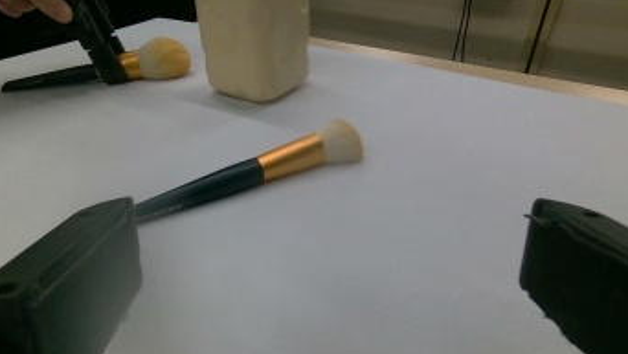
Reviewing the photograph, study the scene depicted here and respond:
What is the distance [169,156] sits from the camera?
0.292 meters

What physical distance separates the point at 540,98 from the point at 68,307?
1.309 ft

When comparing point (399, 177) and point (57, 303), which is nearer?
point (57, 303)

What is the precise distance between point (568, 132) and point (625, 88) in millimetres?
1242

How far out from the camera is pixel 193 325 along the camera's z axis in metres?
0.175

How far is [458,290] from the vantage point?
19.1 centimetres

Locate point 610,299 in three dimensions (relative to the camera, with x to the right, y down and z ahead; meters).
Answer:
(0.052, 0.022, 0.072)

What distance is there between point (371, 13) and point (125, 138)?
1426mm

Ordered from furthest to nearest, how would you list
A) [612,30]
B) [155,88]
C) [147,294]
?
[612,30], [155,88], [147,294]

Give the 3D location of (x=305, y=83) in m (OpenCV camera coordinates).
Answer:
(-0.009, -0.094, 0.405)

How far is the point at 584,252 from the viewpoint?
3.03 inches

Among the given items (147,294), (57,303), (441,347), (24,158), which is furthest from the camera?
(24,158)

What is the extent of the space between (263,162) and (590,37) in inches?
54.54

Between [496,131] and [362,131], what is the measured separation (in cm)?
10.3

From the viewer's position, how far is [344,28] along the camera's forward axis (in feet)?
5.410

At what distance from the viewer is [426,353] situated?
164 mm

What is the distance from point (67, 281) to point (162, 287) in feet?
0.467

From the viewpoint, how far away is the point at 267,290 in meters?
0.191

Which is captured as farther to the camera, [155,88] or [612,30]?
[612,30]

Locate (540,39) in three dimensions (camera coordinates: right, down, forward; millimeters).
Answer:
(726, -442, 1322)

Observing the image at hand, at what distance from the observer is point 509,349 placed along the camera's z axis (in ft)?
0.545

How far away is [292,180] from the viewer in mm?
266

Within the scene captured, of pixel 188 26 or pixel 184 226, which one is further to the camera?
pixel 188 26
